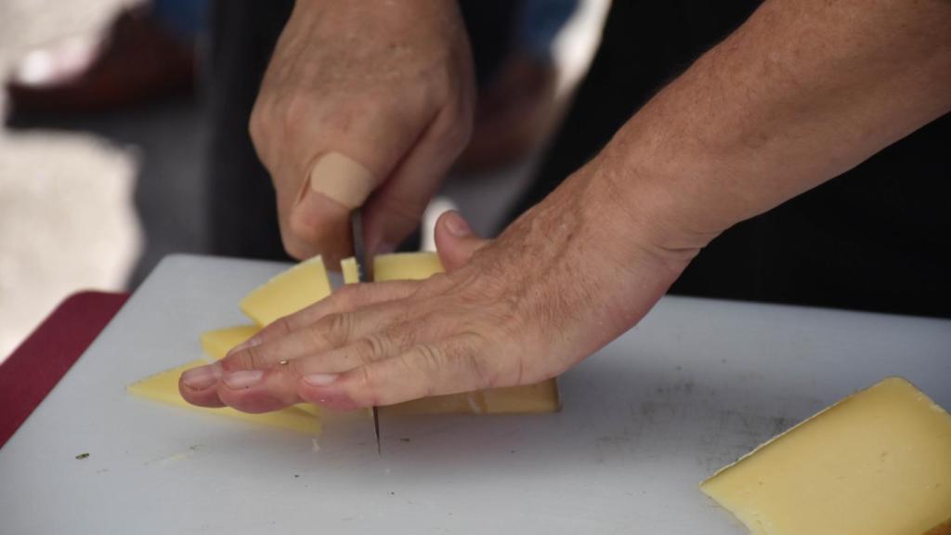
For the log: distance between the knife seen at (359, 275) and the cut cheese piece seen at (171, 396)? [centimeters] Answer in JSON. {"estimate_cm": 8.2}
